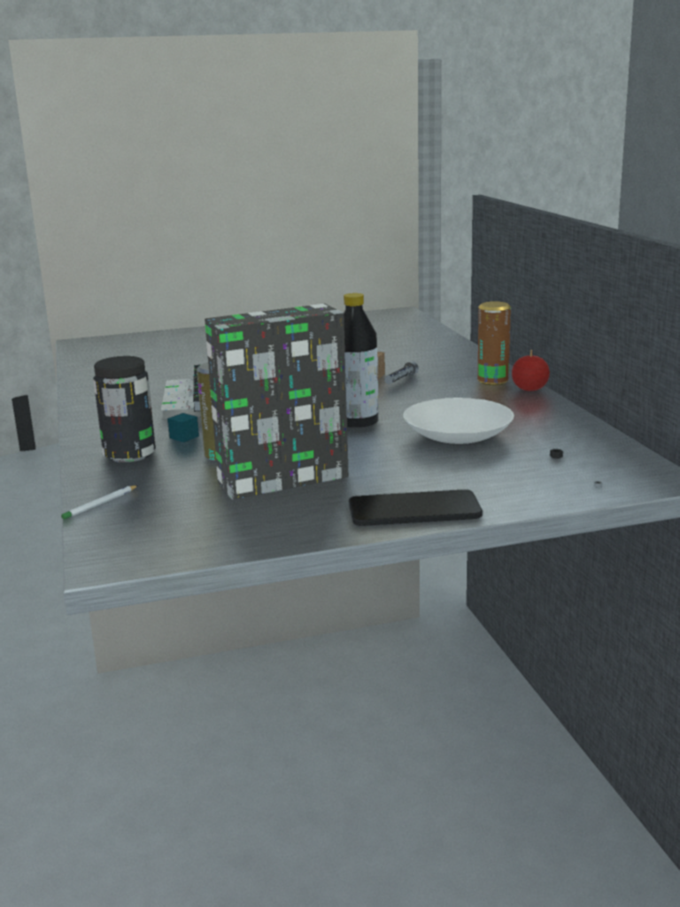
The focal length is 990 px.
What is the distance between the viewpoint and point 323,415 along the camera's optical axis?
1.269m

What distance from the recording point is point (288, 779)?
1.982m

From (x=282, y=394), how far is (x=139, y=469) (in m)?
0.260

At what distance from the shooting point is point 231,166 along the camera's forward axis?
2.047m

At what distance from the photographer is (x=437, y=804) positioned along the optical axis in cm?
190.1

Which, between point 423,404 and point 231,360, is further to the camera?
point 423,404

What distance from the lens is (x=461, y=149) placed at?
15.293ft

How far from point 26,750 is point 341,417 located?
125.4 cm

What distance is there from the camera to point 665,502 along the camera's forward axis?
3.991 ft

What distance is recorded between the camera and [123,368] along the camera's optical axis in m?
1.343

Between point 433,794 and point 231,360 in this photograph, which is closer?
point 231,360

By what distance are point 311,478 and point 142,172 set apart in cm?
100.3

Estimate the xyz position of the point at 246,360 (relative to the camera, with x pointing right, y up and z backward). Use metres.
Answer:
(-0.114, 0.114, -1.202)

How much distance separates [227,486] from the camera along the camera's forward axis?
1266 millimetres

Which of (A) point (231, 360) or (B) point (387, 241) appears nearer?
(A) point (231, 360)

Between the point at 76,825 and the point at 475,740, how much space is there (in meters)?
0.819

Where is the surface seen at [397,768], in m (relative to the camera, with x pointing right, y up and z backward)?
(0.116, -0.639, -2.004)
